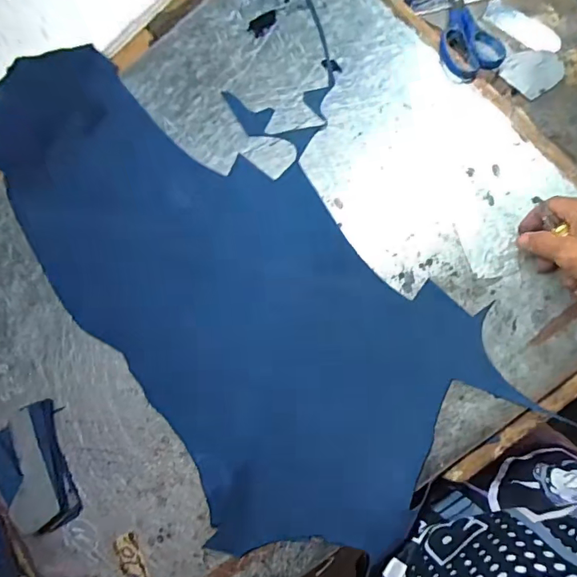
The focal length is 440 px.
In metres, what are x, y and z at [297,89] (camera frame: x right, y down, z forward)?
(0.014, -0.239, 0.567)

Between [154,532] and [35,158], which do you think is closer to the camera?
[154,532]

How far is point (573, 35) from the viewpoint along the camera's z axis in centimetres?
52.4

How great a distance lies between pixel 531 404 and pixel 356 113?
38.2cm

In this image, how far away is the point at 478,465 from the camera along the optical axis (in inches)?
17.57

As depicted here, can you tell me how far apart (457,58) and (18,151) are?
563mm

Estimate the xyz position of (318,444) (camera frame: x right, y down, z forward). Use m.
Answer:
(0.036, 0.178, 0.486)

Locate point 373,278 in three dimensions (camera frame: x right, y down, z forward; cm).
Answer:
(9.8, -0.9, 50.0)

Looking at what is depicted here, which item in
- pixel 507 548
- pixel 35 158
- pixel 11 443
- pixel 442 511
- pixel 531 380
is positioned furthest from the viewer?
pixel 35 158

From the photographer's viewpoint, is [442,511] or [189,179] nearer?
[442,511]

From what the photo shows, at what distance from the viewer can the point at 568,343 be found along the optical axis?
43.2 cm

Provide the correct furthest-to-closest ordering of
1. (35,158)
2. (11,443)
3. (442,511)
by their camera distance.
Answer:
1. (35,158)
2. (11,443)
3. (442,511)

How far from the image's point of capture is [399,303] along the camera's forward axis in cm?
49.2

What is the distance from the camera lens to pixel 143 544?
0.503 meters

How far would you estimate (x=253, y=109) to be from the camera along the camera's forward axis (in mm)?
574

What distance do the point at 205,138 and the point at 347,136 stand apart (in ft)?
0.585

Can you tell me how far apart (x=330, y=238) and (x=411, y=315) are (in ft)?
0.420

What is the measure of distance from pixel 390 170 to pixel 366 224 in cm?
7.0

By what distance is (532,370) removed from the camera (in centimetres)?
43.9

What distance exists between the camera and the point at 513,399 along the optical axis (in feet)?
1.441

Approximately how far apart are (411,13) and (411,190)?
0.213m

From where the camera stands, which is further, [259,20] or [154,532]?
[259,20]

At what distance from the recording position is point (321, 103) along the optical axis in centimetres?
55.6
